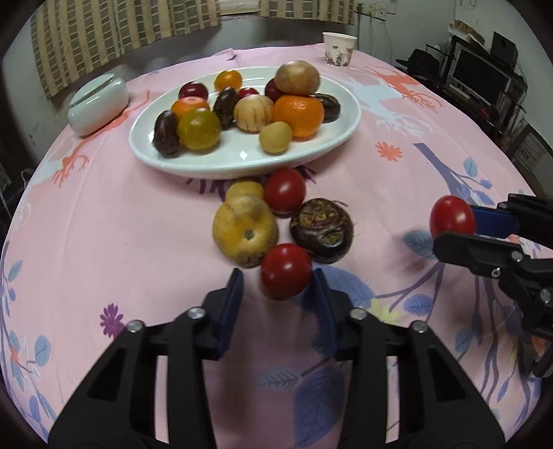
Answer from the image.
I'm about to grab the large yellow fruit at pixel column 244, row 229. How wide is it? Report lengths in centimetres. 3.7
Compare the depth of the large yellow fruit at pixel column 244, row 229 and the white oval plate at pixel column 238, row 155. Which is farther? white oval plate
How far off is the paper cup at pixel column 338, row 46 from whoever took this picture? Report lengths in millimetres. 308
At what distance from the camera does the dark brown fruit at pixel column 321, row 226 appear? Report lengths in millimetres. 125
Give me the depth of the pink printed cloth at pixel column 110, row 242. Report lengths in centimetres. 13.7
